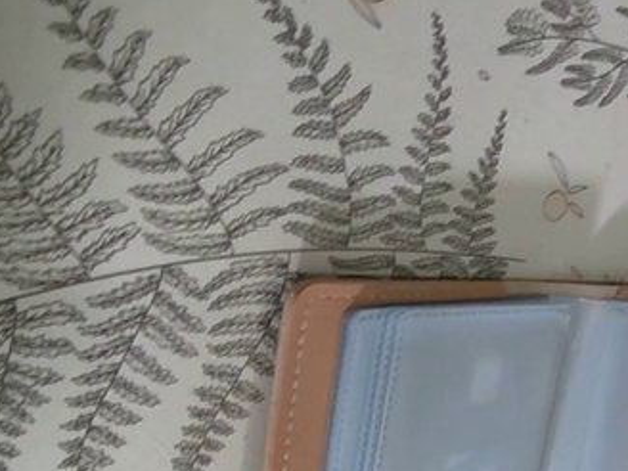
camera to pixel [121, 148] longer than camera to pixel [456, 110]? (yes/no)
No
how far away is pixel [203, 184] from the camera in this shot
Roughly is fine.
13 cm
What's the camera depth reading for pixel [431, 62]? Roughly is fine.
15 cm
What's the depth to pixel [25, 280]? Roughly is fine.
12 cm
Let me check the distance from pixel [456, 110] to pixel [563, 383]. Roughly is fine.
7 cm
Estimate the distance between the camera and pixel [563, 383]. Roughly is fine.
18 cm
What depth would a depth sensor at the camera report for pixel [510, 87]? Roughly is fine.
17 cm
